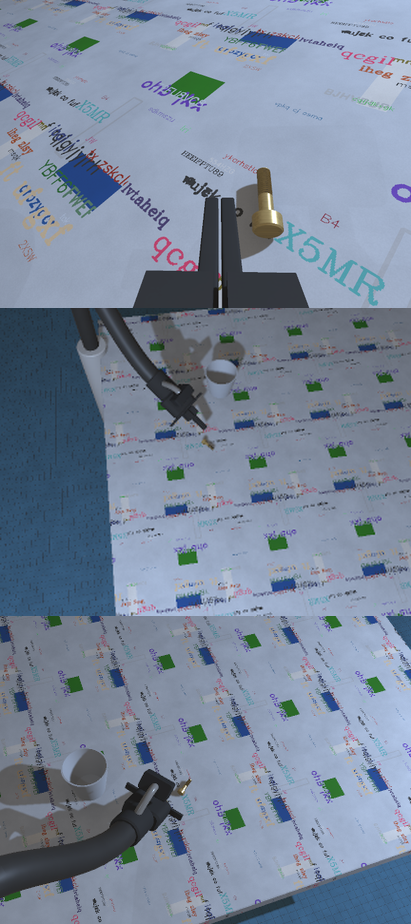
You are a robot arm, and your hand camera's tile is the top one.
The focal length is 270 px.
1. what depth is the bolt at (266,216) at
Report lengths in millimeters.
130 mm.
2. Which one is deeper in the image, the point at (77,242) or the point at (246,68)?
The point at (246,68).
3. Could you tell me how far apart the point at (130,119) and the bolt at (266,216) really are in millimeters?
150 mm.
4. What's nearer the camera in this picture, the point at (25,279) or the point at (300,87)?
The point at (25,279).
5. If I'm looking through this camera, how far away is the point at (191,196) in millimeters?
165 mm.
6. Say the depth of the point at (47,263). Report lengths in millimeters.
151 mm.
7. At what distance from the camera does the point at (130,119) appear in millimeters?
232 mm.
